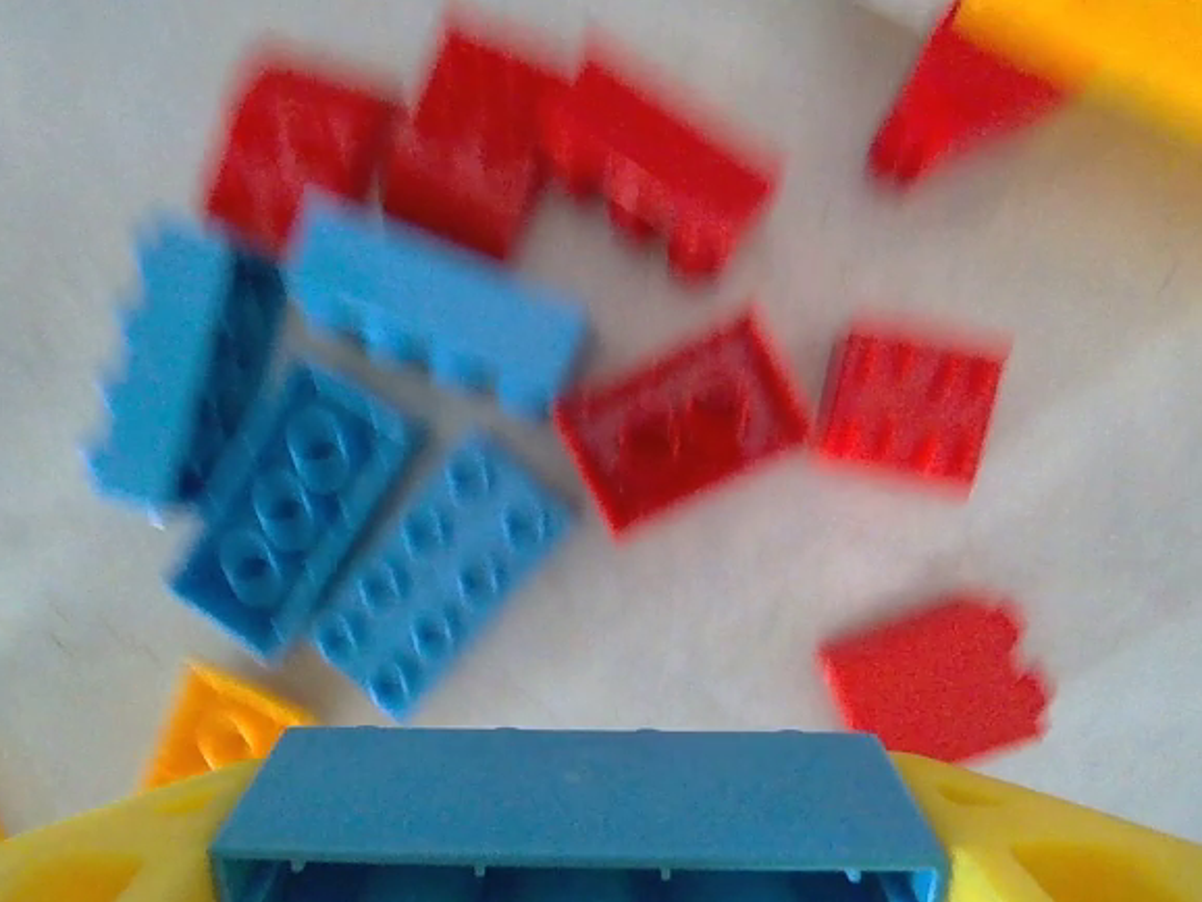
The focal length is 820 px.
Suppose the red lego seen at (660,435) gets towed away from the blue lego seen at (479,524). Which side of the red lego seen at (660,435) is at the front, left or right?
Answer: Right
If this image were displayed normally, would the blue brick seen at (308,470) show up on the right or left half?
Answer: Left
If you stuck a marker halfway between the red lego seen at (660,435) and the blue brick seen at (308,470), which side of the marker would the blue brick seen at (308,470) be on, right or left?
Answer: Left
